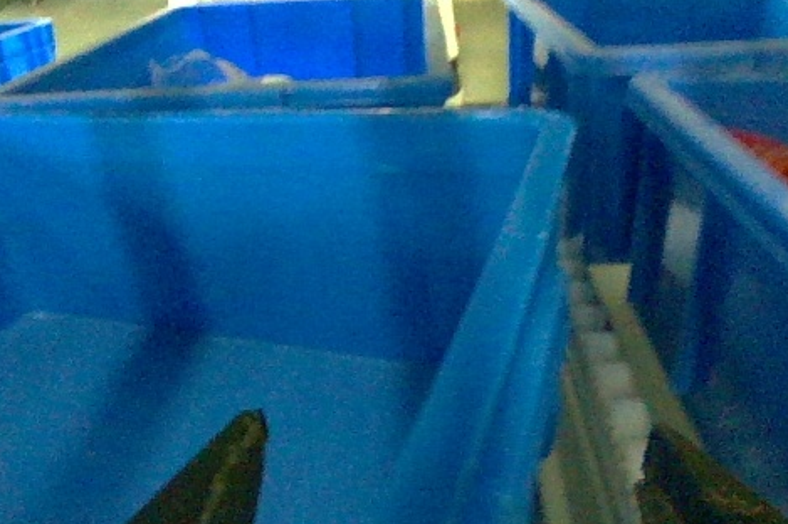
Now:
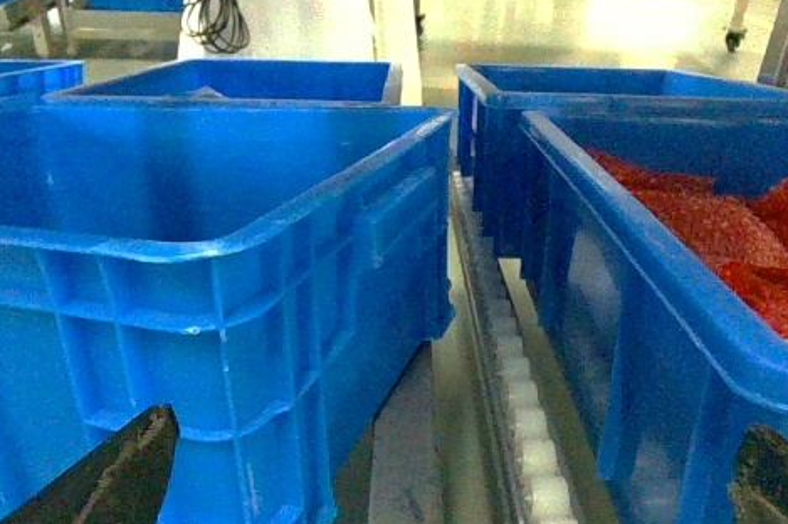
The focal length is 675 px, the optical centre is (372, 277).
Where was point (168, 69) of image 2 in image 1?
[151, 26]
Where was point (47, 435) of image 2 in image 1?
out of view
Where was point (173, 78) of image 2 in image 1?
[158, 37]
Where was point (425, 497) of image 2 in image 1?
out of view
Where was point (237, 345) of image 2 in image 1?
out of view
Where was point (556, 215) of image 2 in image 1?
[711, 259]
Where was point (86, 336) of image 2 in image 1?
out of view
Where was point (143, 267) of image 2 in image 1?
out of view
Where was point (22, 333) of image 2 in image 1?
out of view
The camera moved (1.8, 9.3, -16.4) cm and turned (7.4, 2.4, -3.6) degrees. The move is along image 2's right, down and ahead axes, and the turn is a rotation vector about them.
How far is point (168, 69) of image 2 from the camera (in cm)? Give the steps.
In image 1: (151, 26)
Lens distortion: small
Corrected for the turn = (151, 26) rotated by (-7.4, -2.4, 3.6) degrees = (142, 105)
Disparity in y = 105 - 69 = 36 px
Pixels from centre = 105 - 277 = -172 px
Depth = (focal length · move down - pixels from centre · move ahead) / disparity = (675 · 9.3 - (-172) · (-16.4)) / 36 = (6277.5 - 2820.8) / 36 = 3456.7 / 36 = 96.0 cm
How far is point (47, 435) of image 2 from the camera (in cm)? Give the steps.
In image 1: out of view, so can't triangulate
Depth ≈ 28.6 cm
